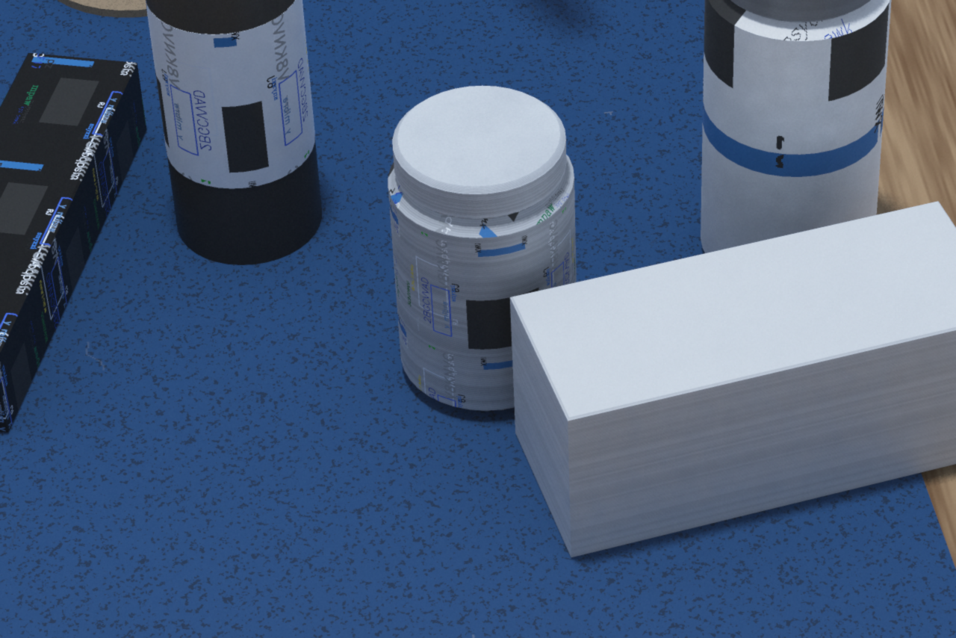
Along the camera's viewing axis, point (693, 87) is 126 centimetres out.
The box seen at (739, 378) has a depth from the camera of 102 centimetres.
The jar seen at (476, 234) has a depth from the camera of 104 centimetres.
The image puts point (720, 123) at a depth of 111 centimetres.
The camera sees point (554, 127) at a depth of 106 centimetres.
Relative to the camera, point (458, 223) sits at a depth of 105 centimetres.
